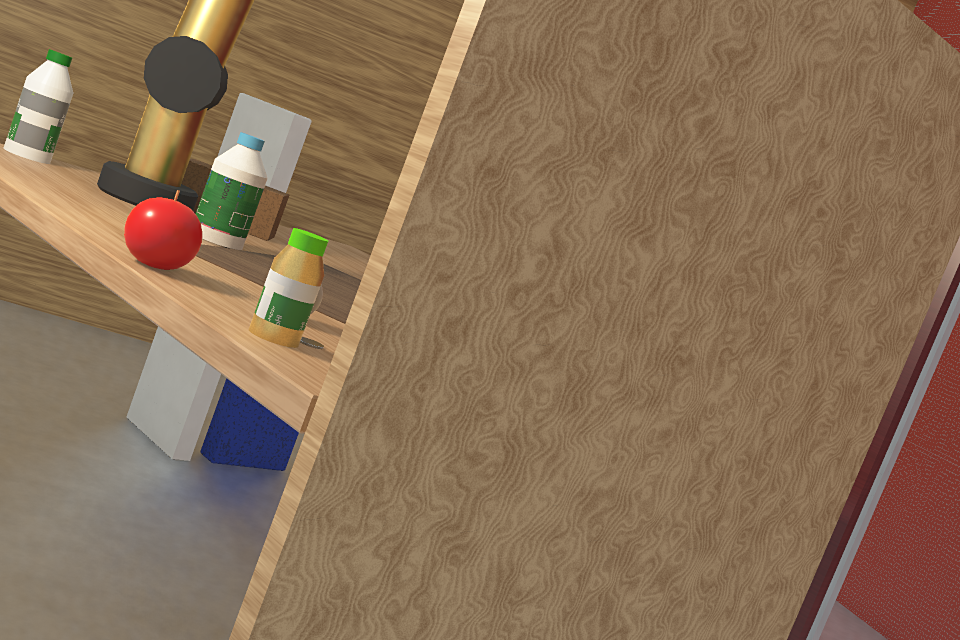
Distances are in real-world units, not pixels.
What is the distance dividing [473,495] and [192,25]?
2.672 ft

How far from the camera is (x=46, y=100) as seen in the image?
4.862 feet

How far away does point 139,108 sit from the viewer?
3846mm

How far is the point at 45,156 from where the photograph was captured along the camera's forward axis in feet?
4.940

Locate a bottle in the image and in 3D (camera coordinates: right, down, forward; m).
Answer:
[290, 290], at (-0.151, -0.024, 0.930)

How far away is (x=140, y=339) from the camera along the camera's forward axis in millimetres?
4022

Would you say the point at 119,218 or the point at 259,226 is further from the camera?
the point at 259,226

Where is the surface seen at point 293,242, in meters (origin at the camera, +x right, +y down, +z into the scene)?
(-0.149, -0.062, 0.935)

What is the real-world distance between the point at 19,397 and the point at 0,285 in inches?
39.89

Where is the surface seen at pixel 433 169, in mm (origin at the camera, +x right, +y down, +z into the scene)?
(-30, -98, 762)

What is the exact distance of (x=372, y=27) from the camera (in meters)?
4.025

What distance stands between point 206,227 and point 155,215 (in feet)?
1.082

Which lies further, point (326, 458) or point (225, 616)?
point (225, 616)

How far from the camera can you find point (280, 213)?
5.311 feet

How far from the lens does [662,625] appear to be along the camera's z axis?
1.131 metres

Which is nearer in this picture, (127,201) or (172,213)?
(172,213)

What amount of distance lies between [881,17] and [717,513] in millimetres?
481

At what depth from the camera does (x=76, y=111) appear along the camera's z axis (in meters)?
3.787
